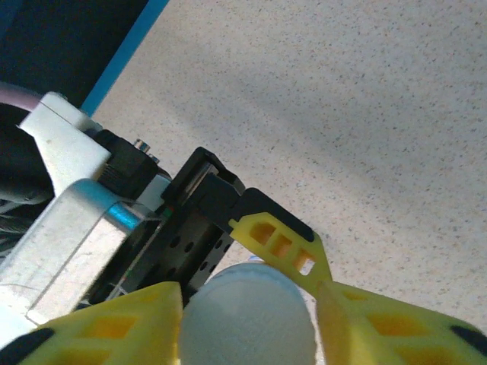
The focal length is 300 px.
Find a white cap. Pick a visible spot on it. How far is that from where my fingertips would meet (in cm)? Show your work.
Where the fingertips would meet: pixel (249, 296), depth ≈ 9.3 cm
White cap: pixel (247, 317), depth ≈ 8.4 cm
Ahead = object depth − fingertip depth = 8.4 − 9.3 = -0.9 cm
Right of the fingertips ≈ -0.1 cm
Down from the fingertips ≈ 0.3 cm
Distance = √(ahead² + right² + down²) = √((-0.9)² + (-0.1)² + 0.3²) = 1.0 cm
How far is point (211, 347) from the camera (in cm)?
8.3
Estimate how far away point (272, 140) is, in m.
0.405
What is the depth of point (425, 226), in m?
0.299
